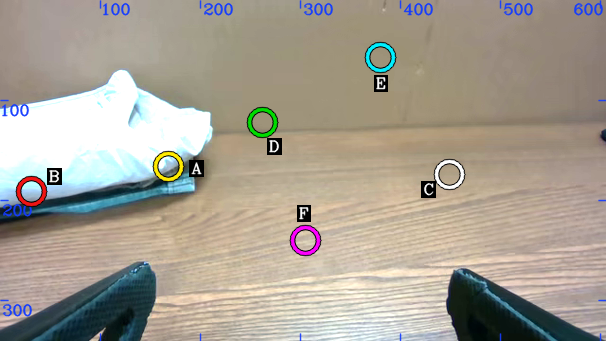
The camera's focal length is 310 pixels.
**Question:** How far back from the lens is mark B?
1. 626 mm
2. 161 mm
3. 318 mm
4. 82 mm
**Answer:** 3

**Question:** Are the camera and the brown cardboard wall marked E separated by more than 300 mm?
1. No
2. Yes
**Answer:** 2

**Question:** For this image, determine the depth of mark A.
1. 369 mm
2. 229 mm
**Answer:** 1

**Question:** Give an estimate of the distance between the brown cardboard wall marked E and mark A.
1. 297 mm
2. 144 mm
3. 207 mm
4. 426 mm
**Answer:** 4

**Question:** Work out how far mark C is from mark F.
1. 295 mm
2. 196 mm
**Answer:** 1

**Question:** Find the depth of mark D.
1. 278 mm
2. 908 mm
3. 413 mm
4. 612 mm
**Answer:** 4

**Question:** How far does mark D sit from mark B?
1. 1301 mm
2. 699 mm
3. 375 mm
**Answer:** 3

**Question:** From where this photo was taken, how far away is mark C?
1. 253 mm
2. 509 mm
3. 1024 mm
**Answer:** 2

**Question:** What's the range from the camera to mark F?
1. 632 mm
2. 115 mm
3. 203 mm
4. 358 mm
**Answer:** 4

